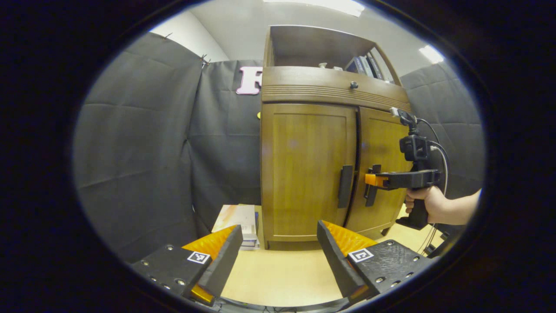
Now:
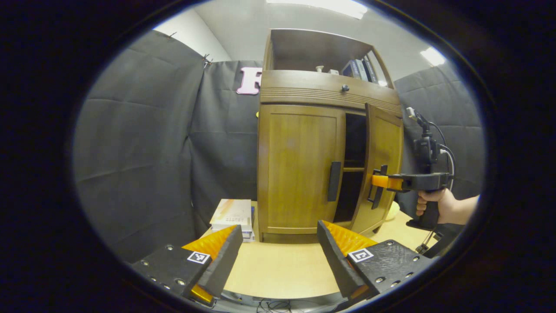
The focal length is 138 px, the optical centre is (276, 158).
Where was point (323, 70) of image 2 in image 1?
[327, 67]
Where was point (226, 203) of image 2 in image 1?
[228, 209]
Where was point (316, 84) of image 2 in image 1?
[321, 80]
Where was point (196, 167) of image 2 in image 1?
[196, 171]
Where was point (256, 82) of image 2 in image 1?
[256, 82]
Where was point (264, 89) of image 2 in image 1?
[266, 87]
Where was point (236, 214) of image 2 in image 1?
[240, 222]
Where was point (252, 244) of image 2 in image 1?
[257, 251]
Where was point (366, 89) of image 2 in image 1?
[373, 86]
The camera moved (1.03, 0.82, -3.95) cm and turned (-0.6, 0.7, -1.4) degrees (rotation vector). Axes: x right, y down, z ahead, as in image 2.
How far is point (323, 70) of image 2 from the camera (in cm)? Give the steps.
In image 1: (327, 67)
Lens distortion: too large to triangulate
Depth by eye ≈ 71.0 cm
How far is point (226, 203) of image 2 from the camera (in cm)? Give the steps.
In image 1: (228, 209)
Lens distortion: too large to triangulate
Depth by eye ≈ 69.0 cm
